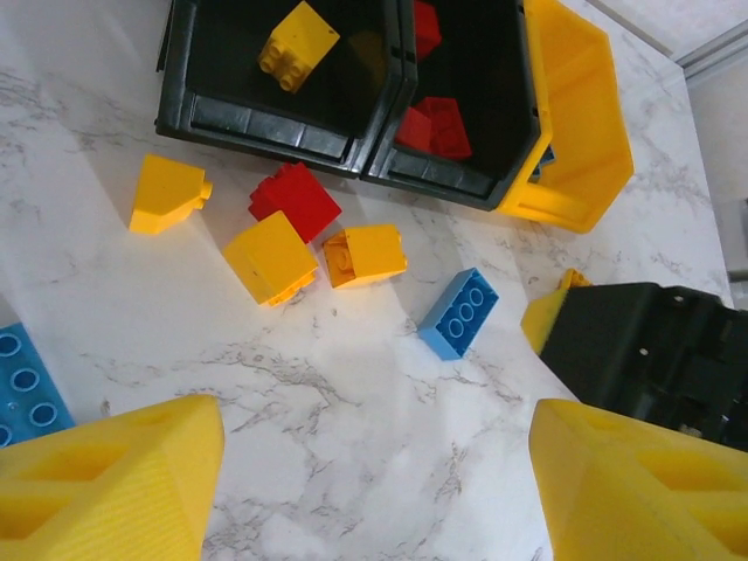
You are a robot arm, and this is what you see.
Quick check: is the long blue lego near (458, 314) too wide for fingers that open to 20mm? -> Yep.
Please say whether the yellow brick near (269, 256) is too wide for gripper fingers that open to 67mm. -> Nope.
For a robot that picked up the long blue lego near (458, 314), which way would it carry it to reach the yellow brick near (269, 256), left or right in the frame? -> Left.
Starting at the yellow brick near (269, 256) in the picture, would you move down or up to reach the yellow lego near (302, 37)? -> Up.
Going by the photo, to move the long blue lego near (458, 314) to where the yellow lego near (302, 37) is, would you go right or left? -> Left.
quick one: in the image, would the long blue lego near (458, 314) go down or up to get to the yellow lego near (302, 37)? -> Up.
